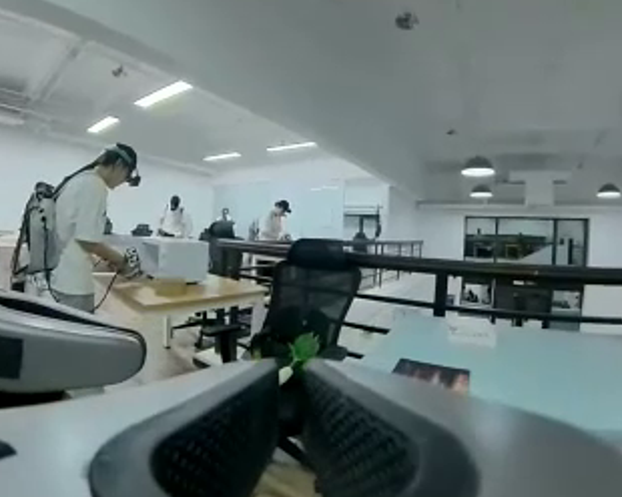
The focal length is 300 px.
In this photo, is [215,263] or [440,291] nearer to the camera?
[440,291]

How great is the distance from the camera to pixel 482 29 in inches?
100.86

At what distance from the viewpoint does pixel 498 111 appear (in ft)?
13.34

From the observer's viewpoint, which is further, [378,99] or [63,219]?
[378,99]

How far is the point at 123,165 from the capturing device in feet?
5.30

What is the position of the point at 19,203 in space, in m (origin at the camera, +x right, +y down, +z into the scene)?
(-5.421, -0.695, 4.165)

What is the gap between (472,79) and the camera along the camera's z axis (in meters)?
3.45

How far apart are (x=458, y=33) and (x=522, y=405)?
3655mm

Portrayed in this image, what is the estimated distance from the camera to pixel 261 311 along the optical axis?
5.860 ft

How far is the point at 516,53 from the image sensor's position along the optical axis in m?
2.80

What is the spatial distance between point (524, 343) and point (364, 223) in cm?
522.9

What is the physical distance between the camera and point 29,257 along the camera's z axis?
117.8cm

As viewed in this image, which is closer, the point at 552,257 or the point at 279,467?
the point at 279,467

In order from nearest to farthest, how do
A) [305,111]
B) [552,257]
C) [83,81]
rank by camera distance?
[305,111] → [83,81] → [552,257]

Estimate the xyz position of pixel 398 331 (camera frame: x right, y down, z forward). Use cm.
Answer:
(32.9, 31.7, 111.9)

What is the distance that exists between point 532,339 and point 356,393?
4.148 ft

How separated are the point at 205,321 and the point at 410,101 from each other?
4.10 m

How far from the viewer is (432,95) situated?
3910 millimetres

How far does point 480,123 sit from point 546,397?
5.15m

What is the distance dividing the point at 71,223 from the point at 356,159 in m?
3.47

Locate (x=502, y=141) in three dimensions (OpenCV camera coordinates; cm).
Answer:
(363.5, -193.2, 495.1)

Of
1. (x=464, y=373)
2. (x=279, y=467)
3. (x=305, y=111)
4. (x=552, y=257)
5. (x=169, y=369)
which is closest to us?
(x=464, y=373)

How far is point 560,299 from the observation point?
6.31 metres
